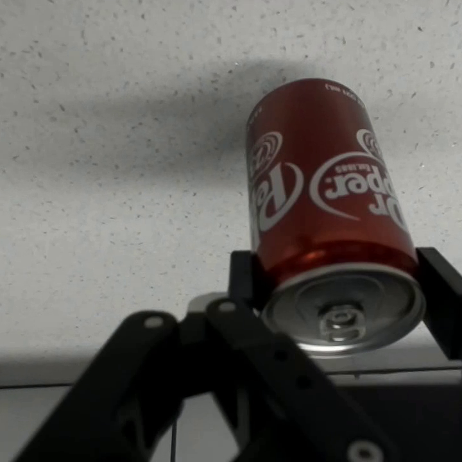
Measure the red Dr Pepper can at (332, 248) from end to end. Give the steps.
Physical size ≈ 11.3 cm
Endpoints: (302, 79), (351, 354)
Size in pixels = √((351 - 302)² + (354 - 79)²) = 279 px
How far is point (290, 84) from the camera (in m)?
0.202
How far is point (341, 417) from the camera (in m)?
0.075
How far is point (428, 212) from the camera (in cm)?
32.9
